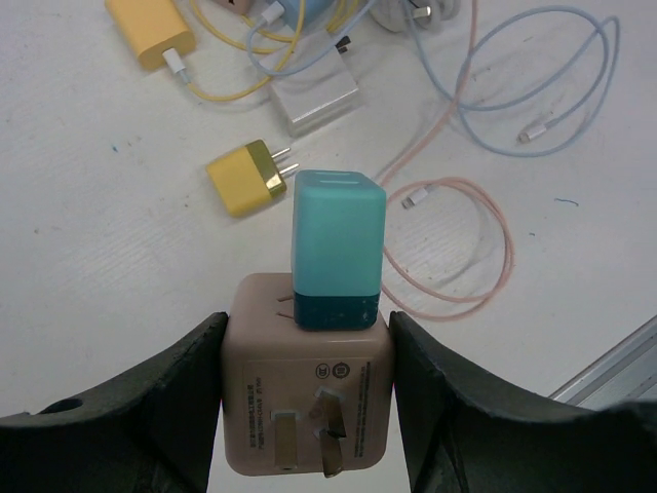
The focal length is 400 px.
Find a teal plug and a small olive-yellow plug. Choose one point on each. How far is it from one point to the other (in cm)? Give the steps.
Teal plug: pixel (339, 223), depth ~ 11.2 cm
Small olive-yellow plug: pixel (247, 177), depth ~ 27.4 cm
Gap in the image plane ~ 7.4 cm
Depth gap = 27.4 - 11.2 = 16.2 cm
Straight-line distance = sqrt(gap in the image plane**2 + depth gap**2) = sqrt(7.4**2 + 16.2**2) = 17.8 cm
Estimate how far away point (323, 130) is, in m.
0.31
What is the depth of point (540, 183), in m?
0.34
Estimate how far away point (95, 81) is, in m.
0.28
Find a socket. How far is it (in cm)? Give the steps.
Pixel: (306, 403)
Opposite edges: (222, 373), (391, 377)
Size in pixels = sqrt((391 - 222)**2 + (377 - 373)**2) = 169 px
Actual size ~ 5.1 cm
Distance from the camera = focal length * actual size / size in pixels = 400 * 5.1 / 169 = 12.1 cm
